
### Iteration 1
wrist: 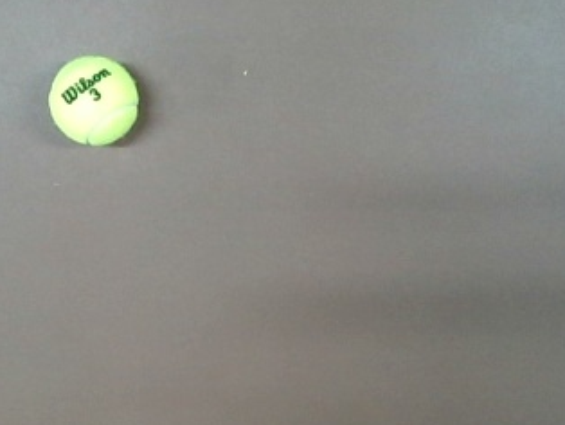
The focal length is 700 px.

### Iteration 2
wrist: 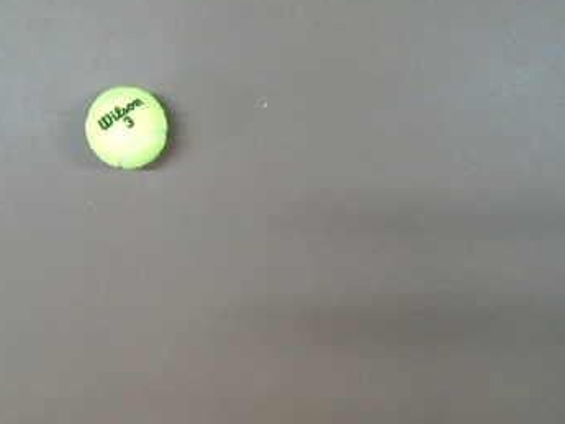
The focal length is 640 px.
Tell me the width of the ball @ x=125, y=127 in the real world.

about 69 mm

